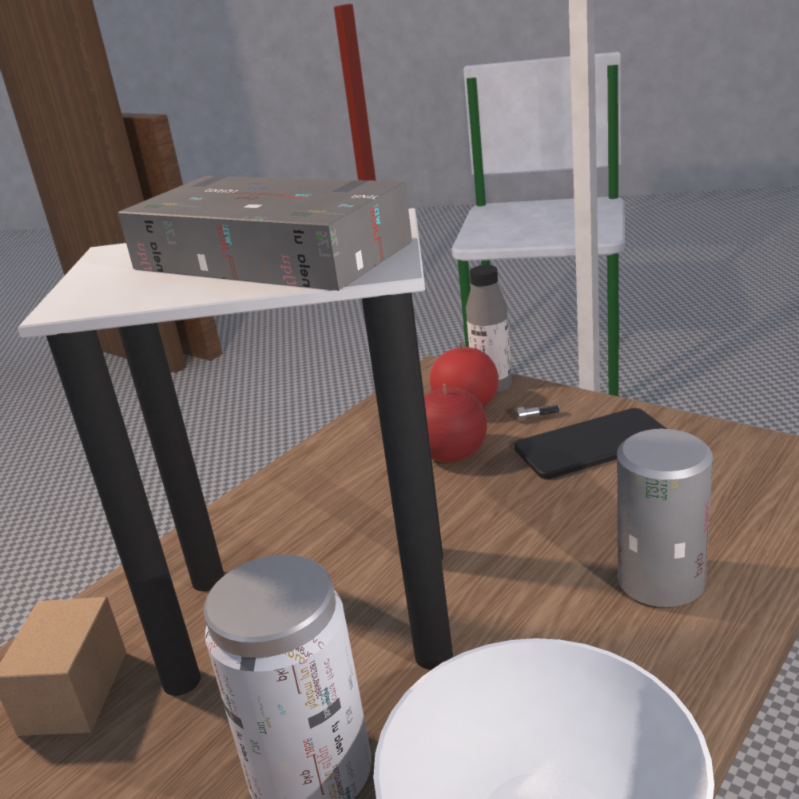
> How far into the scene is the can at pixel (663, 516), counting from the camera? Round it.
Around 25 in
> What's the z-distance of the phone at pixel (582, 443) from the camera? Round it.
Around 34 in
> Depth of the box at pixel (61, 666) from the viewer? Round it.
Around 24 in
